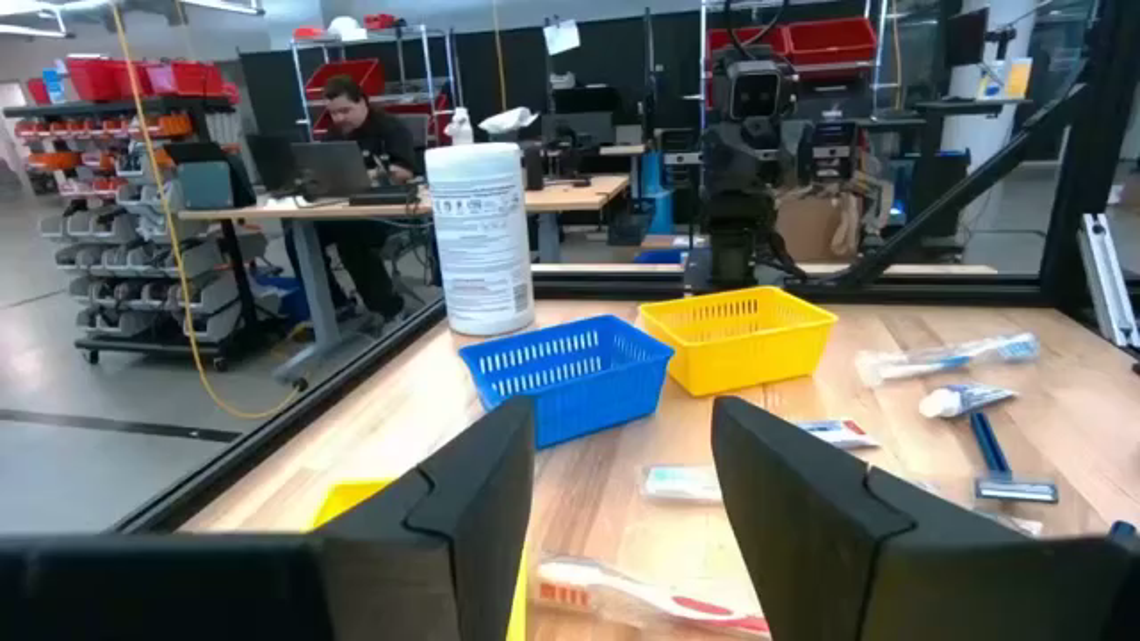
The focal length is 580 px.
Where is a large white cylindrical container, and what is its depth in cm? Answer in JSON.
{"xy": [483, 241], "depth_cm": 64.4}
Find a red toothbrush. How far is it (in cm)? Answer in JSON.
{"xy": [651, 597], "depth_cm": 30.5}
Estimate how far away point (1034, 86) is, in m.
3.201
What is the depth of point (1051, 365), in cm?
52.0
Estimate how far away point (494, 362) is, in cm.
51.1
